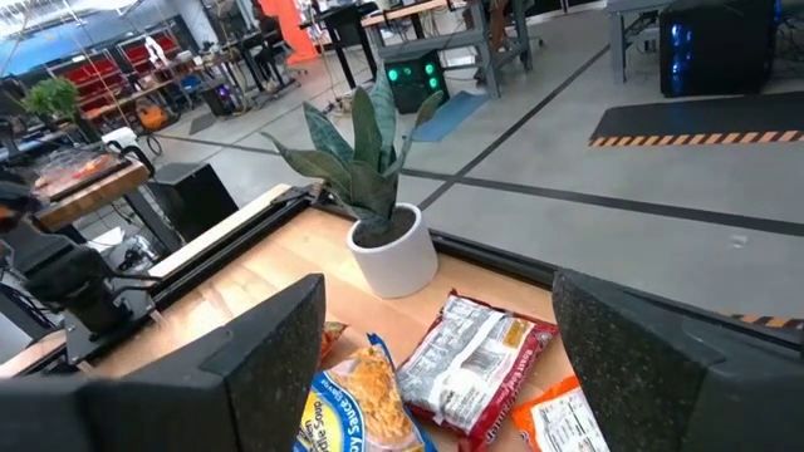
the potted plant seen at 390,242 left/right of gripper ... Left.
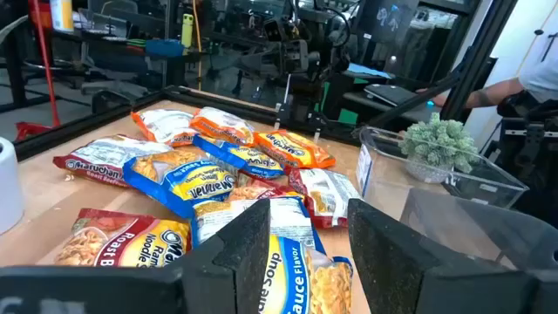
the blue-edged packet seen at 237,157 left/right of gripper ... Left.
